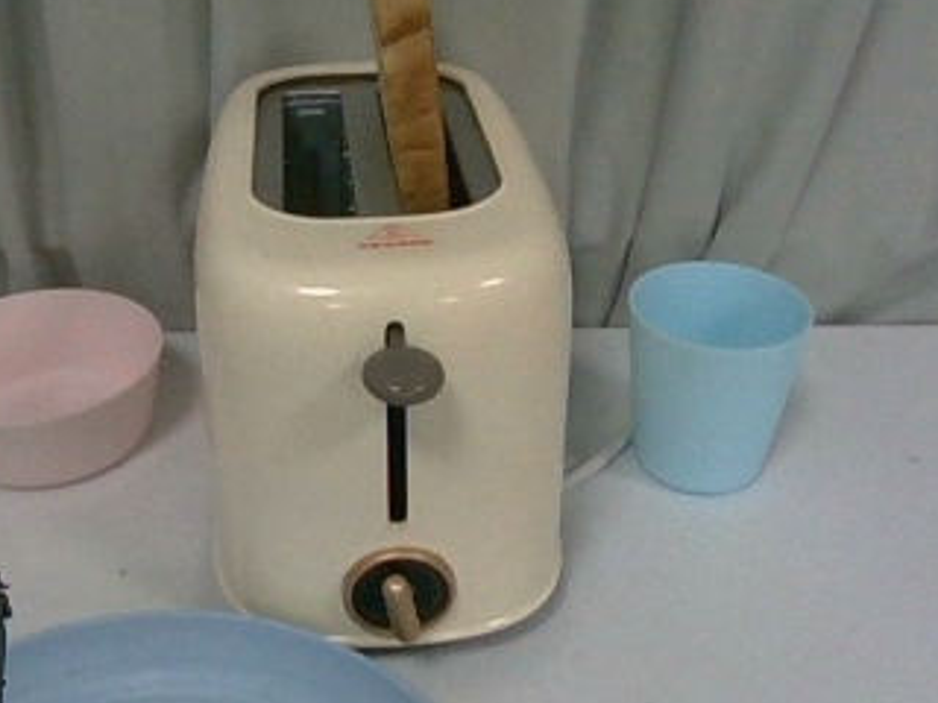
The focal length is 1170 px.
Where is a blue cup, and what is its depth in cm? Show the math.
Location: (722, 437)
Edges: (666, 483), (733, 265)
Size in the image = sqrt((733 - 666)^2 + (483 - 265)^2) = 228 px
True size: about 10.1 cm
Depth = focal length * true size / size in the image = 1170 * 10.1 / 228 = 51.8 cm
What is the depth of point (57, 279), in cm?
60.6
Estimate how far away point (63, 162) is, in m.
0.558
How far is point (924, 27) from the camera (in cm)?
51.5
